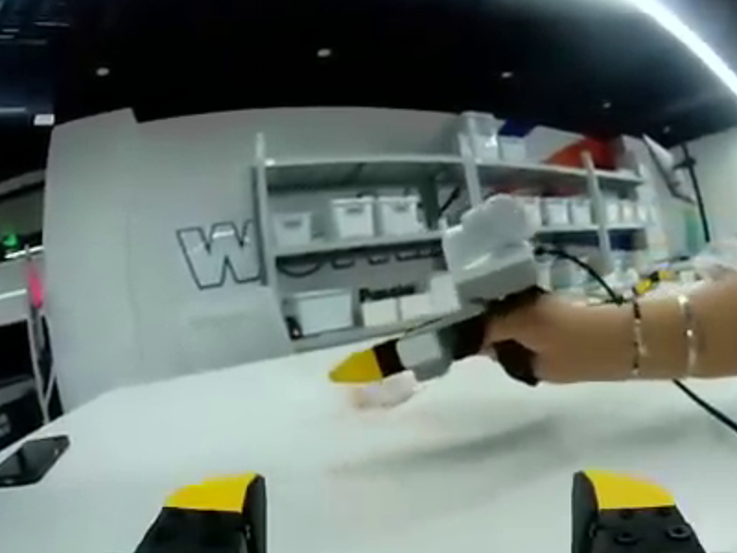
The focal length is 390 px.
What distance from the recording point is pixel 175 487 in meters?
0.266

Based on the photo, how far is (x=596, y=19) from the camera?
7.707 feet

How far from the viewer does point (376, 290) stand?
10.566ft

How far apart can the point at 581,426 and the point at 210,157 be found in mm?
3206

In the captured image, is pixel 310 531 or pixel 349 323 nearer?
pixel 310 531

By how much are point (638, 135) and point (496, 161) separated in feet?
10.818

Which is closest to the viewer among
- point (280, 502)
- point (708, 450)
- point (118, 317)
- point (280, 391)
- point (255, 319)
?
point (708, 450)

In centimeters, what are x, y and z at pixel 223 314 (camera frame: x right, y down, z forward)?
(-56.2, 13.6, 144.0)

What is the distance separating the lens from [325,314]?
2.696 metres

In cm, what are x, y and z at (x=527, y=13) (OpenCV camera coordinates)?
(115.7, -210.6, 238.2)

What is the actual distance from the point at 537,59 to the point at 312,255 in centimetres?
268.0

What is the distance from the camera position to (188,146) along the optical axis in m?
2.832

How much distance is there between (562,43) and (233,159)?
3.005 m

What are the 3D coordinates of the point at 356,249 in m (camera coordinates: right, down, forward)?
(-0.099, -0.217, 3.175)

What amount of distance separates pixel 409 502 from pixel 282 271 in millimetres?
2829

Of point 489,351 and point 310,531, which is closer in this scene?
point 310,531

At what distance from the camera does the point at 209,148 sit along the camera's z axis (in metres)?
2.900

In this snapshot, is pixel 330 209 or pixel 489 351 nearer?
pixel 489 351

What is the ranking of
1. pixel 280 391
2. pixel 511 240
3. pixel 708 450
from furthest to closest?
pixel 280 391
pixel 511 240
pixel 708 450

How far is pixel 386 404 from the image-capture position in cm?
44.8

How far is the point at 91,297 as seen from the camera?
229.4 cm

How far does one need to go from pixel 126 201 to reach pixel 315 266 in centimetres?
161.7

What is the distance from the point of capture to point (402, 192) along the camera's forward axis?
336.7cm
